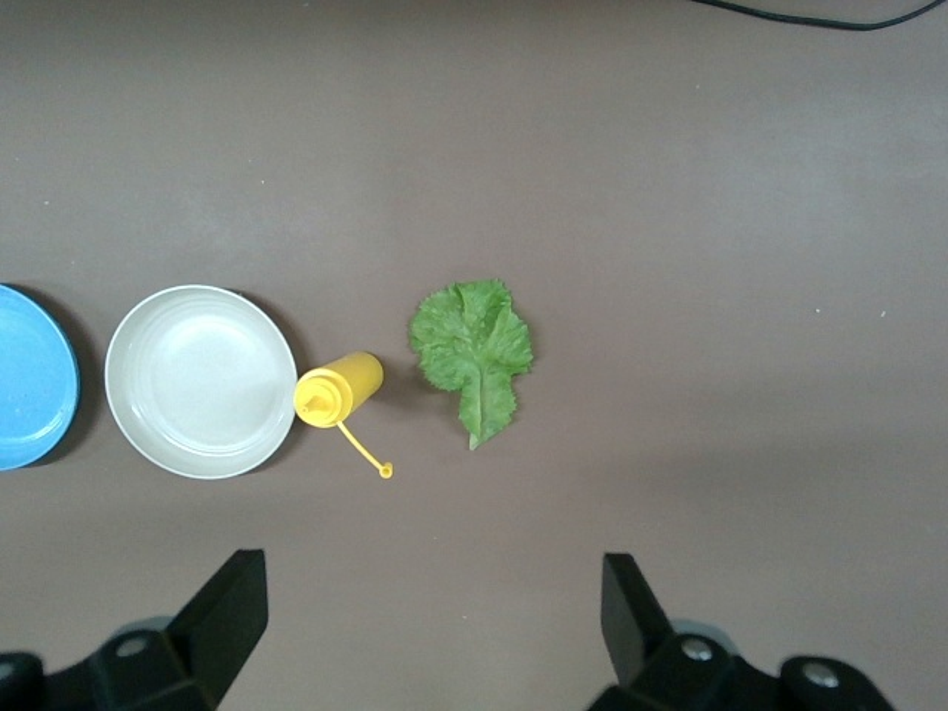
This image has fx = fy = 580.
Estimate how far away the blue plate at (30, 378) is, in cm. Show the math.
Physical size ≈ 16.0 cm
Edges: (40, 305), (40, 458)
Size in the image = 458 - 305 = 153 px
Depth = focal length × physical size / size in the image = 580 × 16.0 / 153 = 60.7 cm
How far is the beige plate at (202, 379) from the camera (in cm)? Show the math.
Physical size ≈ 19.8 cm
Edges: (192, 477), (207, 286)
Size in the image = √((207 - 192)² + (477 - 286)²) = 192 px
Depth = focal length × physical size / size in the image = 580 × 19.8 / 192 = 59.8 cm
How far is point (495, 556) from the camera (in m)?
0.616
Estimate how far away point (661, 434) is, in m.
0.592
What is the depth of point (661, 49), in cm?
54.3
